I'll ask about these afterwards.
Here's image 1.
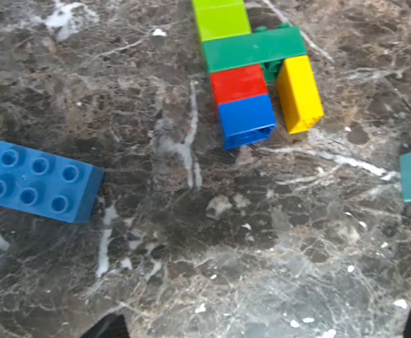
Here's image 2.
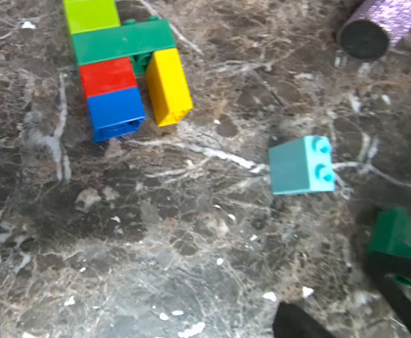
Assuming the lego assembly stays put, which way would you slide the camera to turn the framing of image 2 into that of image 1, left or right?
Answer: Left
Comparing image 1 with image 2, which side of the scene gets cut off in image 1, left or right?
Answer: Right
